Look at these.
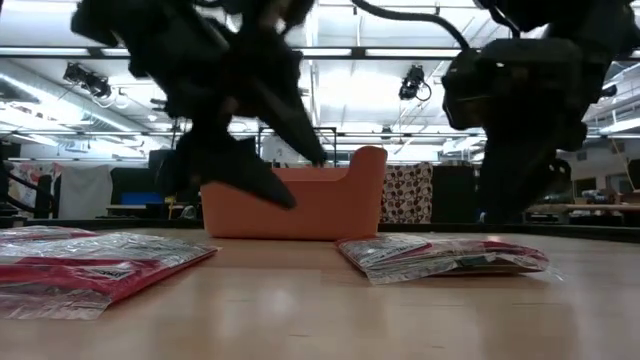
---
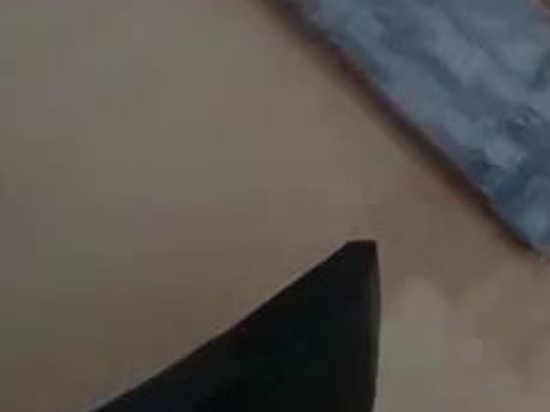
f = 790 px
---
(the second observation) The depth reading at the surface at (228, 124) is 149 mm.
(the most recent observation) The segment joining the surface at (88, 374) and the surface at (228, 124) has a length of 48 mm.
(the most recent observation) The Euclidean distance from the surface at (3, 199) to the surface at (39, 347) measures 24 mm.
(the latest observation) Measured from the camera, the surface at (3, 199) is 135 mm away.
